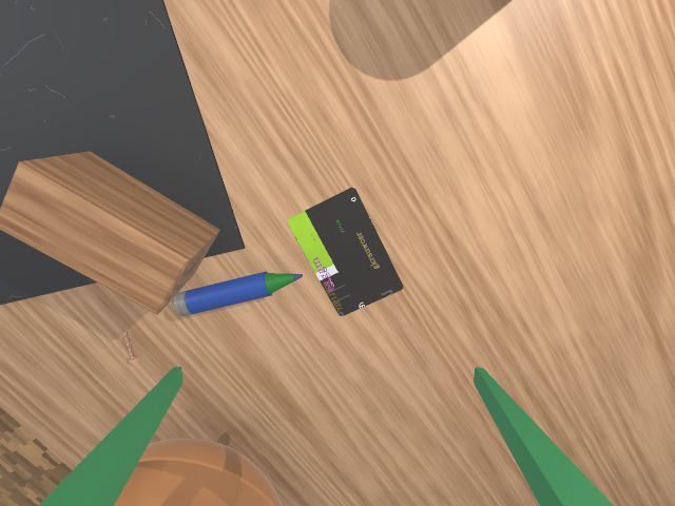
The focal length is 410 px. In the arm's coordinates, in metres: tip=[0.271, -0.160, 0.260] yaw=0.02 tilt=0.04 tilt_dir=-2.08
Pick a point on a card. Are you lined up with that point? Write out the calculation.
Card: pixel (346, 252)
Going straight down, the gripper lands at: (334, 233)
Error right in the picture ≈ 0.009 m
Error up in the picture ≈ -0.014 m
Picture right, in the arm's axes = (cos(yaw), sin(yaw)) = (cos(0.02), sin(0.02)) = (1.000, 0.020)
Picture up, in the arm's axes = (-sin(yaw), cos(yaw)) = (-0.020, 1.000)
Move = error right * picture right + error up * picture up = 0.009 * (1.000, 0.020) + (-0.014) * (-0.020, 1.000) = (0.009, -0.014) m
Target = tip + move = (0.271, -0.160) + (0.009, -0.014) = (0.280, -0.174) m
Distance to move = sqrt(0.009^2 + (-0.014)^2) = 0.017 m
Lined up (within 0.02 m)? 0.017 < 0.02, so yes
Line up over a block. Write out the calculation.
Block: pixel (105, 226)
Going straight down, the gripper lands at: (334, 233)
Error right in the picture ≈ -0.123 m
Error up in the picture ≈ 0.022 m
Picture right, in the arm's axes = (cos(yaw), sin(yaw)) = (cos(0.02), sin(0.02)) = (1.000, 0.020)
Picture up, in the arm's axes = (-sin(yaw), cos(yaw)) = (-0.020, 1.000)
Move = error right * picture right + error up * picture up = -0.123 * (1.000, 0.020) + 0.022 * (-0.020, 1.000) = (-0.123, 0.020) m
Target = tip + move = (0.271, -0.160) + (-0.123, 0.020) = (0.148, -0.140) m
Distance to move = sqrt((-0.123)^2 + 0.020^2) = 0.125 m
Lined up already (within 0.02 m)? 0.125 >= 0.02, so no
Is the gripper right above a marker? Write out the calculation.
Marker: pixel (231, 292)
Going straight down, the gripper lands at: (334, 233)
Error right in the picture ≈ -0.073 m
Error up in the picture ≈ -0.039 m
Picture right, in the arm's axes = (cos(yaw), sin(yaw)) = (cos(0.02), sin(0.02)) = (1.000, 0.020)
Picture up, in the arm's axes = (-sin(yaw), cos(yaw)) = (-0.020, 1.000)
Move = error right * picture right + error up * picture up = -0.073 * (1.000, 0.020) + (-0.039) * (-0.020, 1.000) = (-0.072, -0.040) m
Target = tip + move = (0.271, -0.160) + (-0.072, -0.040) = (0.199, -0.200) m
Distance to move = sqrt((-0.072)^2 + (-0.040)^2) = 0.082 m
Lined up (within 0.02 m)? 0.082 >= 0.02, so no
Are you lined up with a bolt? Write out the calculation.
Bolt: pixel (129, 344)
Going straight down, the gripper lands at: (334, 233)
Error right in the picture ≈ -0.160 m
Error up in the picture ≈ -0.090 m
Picture right, in the arm's axes = (cos(yaw), sin(yaw)) = (cos(0.02), sin(0.02)) = (1.000, 0.020)
Picture up, in the arm's axes = (-sin(yaw), cos(yaw)) = (-0.020, 1.000)
Move = error right * picture right + error up * picture up = -0.160 * (1.000, 0.020) + (-0.090) * (-0.020, 1.000) = (-0.158, -0.093) m
Target = tip + move = (0.271, -0.160) + (-0.158, -0.093) = (0.113, -0.253) m
Distance to move = sqrt((-0.158)^2 + (-0.093)^2) = 0.183 m
Lined up (within 0.02 m)? 0.183 >= 0.02, so no
